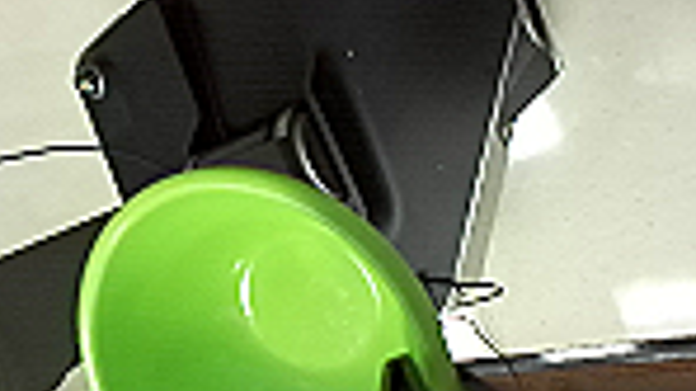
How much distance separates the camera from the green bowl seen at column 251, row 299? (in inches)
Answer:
~7 in
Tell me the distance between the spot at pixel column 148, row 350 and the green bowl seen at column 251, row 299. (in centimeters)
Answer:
~4 cm
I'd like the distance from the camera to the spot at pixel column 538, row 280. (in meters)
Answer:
~0.78 m
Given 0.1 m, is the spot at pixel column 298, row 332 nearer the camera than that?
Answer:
No
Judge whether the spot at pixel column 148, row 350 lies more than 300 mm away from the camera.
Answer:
No
